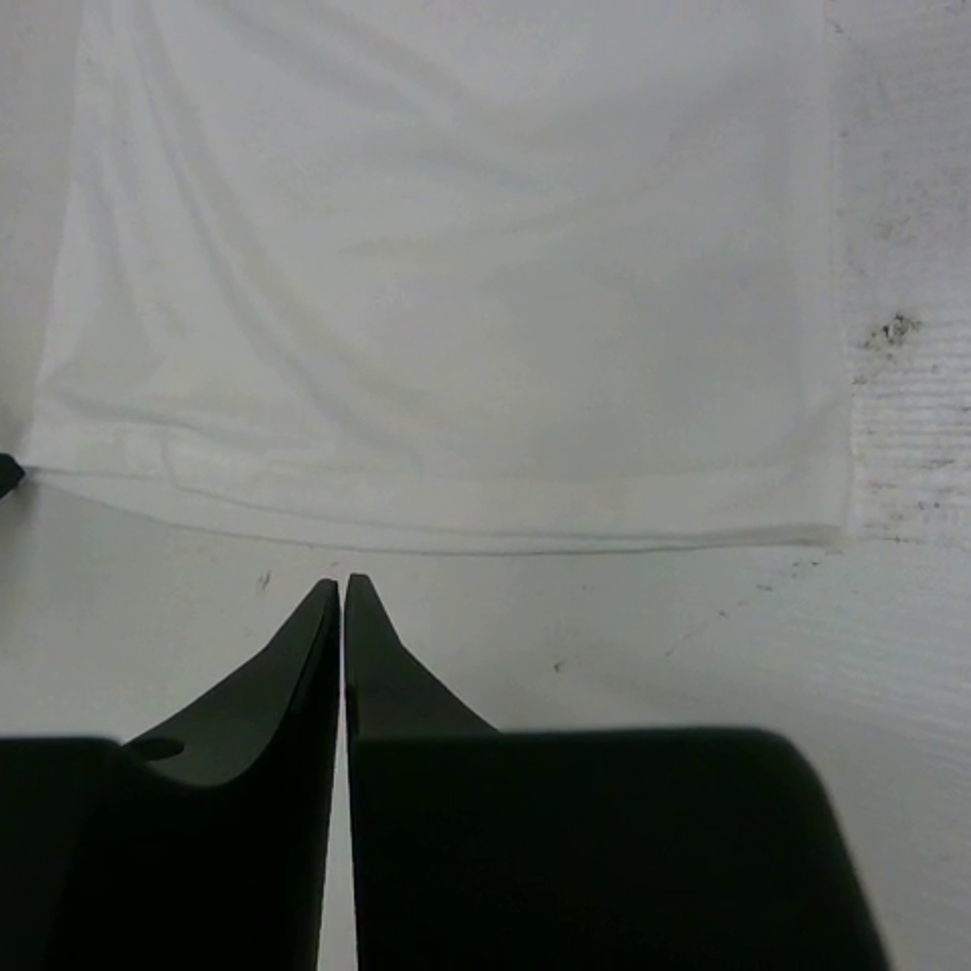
### Say whether the cloth at (x=450, y=274) is left of the gripper.
no

### After a 3 inches push forward along its pointing axis, is the end effector still shy of the cloth at (x=450, y=274)?
yes

